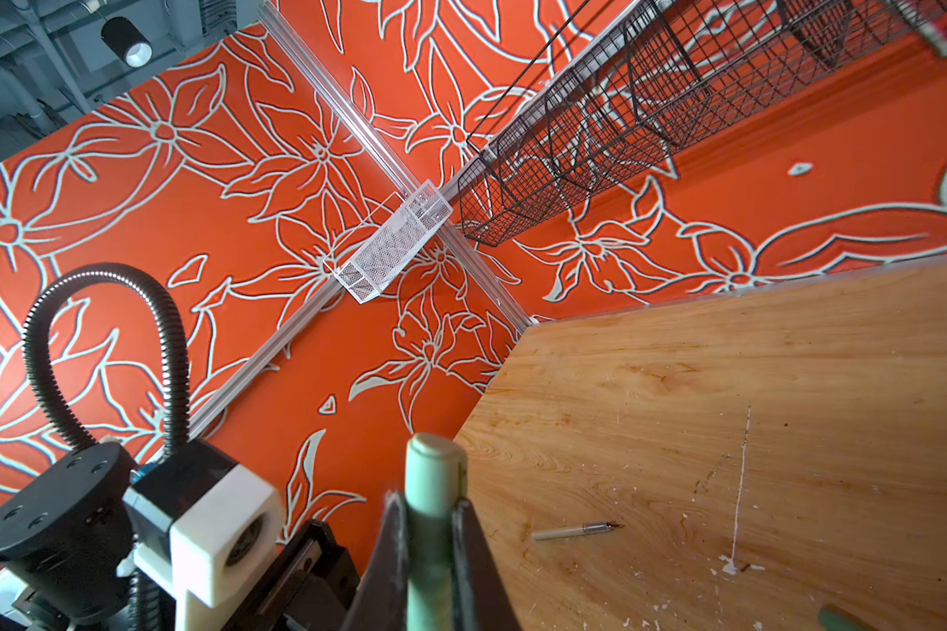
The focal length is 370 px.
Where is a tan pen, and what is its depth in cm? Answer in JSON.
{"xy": [596, 527], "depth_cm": 44.9}
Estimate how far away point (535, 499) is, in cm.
55.5
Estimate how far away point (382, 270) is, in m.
0.746
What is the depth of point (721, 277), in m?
0.587
